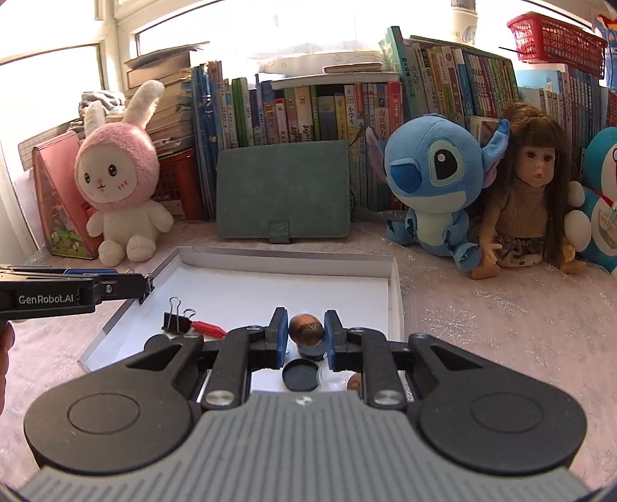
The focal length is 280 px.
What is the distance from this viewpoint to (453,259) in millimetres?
360

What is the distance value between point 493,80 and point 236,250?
50.6 centimetres

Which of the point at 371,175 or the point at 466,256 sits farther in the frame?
the point at 371,175

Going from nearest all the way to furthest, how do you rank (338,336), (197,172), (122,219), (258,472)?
1. (258,472)
2. (338,336)
3. (122,219)
4. (197,172)

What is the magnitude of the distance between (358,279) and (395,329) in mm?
98

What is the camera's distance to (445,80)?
0.380m

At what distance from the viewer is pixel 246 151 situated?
43.9cm

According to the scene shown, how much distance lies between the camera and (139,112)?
36.7 cm

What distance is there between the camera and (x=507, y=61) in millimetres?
326

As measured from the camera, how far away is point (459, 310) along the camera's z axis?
0.924 ft

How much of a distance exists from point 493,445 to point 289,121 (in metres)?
0.487

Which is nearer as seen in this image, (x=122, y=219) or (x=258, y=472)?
(x=258, y=472)

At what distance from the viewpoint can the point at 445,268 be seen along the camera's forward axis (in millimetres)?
346

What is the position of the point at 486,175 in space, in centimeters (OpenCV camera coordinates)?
(21.9, -8.5, 29.0)

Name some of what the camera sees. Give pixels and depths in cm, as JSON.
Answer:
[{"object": "brown wooden knob", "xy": [306, 328], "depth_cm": 13.2}]

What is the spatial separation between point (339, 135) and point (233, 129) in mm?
182

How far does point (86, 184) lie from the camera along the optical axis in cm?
35.8

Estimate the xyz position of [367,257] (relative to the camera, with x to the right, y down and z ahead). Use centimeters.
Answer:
(7.3, 1.3, 33.1)
